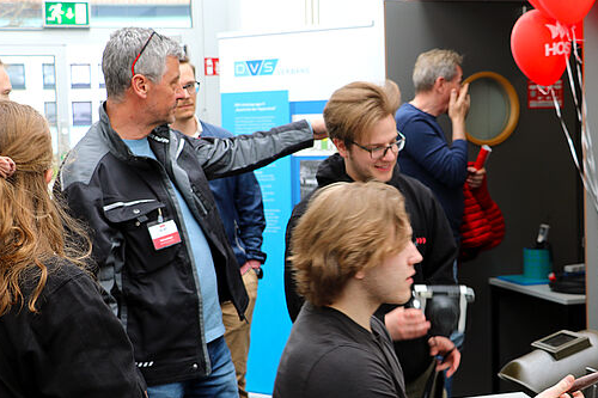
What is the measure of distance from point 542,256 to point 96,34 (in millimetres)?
5529

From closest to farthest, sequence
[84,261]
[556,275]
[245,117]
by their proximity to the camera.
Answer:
[84,261]
[556,275]
[245,117]

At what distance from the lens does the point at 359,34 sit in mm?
4272

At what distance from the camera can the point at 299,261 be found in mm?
1662

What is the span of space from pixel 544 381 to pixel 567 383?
338mm

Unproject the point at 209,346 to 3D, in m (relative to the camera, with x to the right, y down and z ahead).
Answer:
(-0.23, 0.38, 2.32)

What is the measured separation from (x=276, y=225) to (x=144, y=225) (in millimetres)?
2336

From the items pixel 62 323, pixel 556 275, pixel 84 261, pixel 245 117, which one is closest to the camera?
pixel 62 323

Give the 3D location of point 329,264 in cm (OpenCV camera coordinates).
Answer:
(6, 12, 162)

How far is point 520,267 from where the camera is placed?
4.53m

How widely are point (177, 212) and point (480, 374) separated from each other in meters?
2.72

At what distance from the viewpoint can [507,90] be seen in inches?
176

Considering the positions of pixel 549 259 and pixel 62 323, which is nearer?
pixel 62 323

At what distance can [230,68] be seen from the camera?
471cm

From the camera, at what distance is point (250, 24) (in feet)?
19.7

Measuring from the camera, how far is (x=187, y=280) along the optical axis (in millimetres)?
2221

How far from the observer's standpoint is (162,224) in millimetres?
2190

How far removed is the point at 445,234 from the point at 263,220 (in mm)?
1223

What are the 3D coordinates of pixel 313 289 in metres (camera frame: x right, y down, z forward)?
(0.03, 0.17, 1.65)

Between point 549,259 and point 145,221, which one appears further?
point 549,259

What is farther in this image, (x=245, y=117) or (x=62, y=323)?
(x=245, y=117)

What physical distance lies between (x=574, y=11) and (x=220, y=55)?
2.39m

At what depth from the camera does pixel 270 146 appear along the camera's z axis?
258 centimetres
